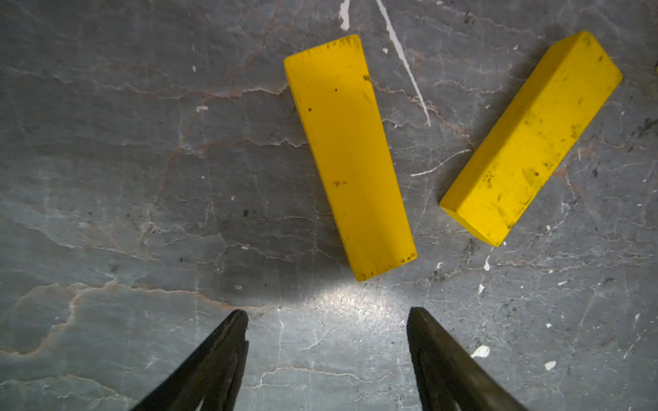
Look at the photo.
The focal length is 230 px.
What is the lateral distance, with direction, from the gripper tips to the yellow block near (574,79)? A rough figure will do.
11 centimetres right
The yellow block near (574,79) is how far from the camera? A rough figure will do.
10 centimetres
To aim at the yellow block near (574,79), must I shift up or down in what my camera sees?
Up
